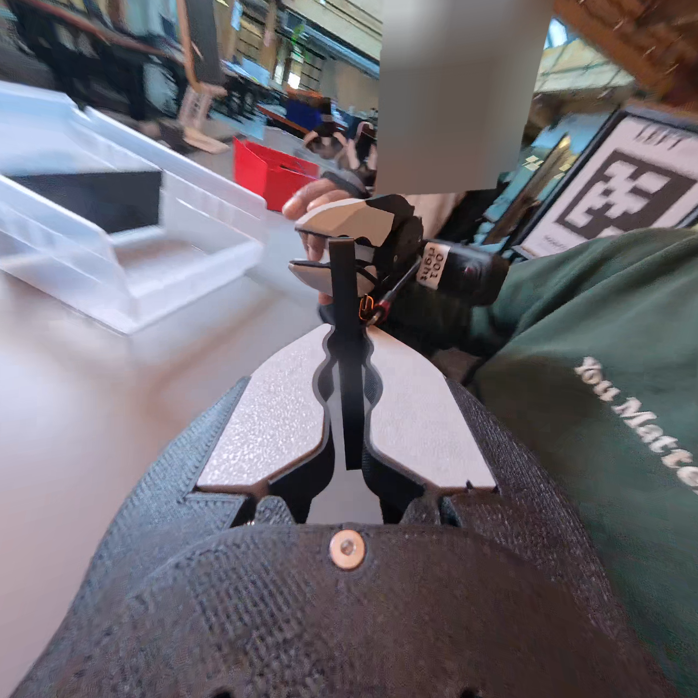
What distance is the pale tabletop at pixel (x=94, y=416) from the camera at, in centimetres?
20.4cm.
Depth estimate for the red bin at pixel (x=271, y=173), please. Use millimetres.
685mm.
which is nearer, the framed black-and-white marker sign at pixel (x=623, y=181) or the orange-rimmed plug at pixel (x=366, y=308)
The orange-rimmed plug.
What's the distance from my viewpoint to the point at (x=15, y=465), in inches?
6.6in.
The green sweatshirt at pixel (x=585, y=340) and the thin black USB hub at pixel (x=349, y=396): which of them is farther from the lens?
The green sweatshirt.
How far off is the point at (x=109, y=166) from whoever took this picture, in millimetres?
389mm.
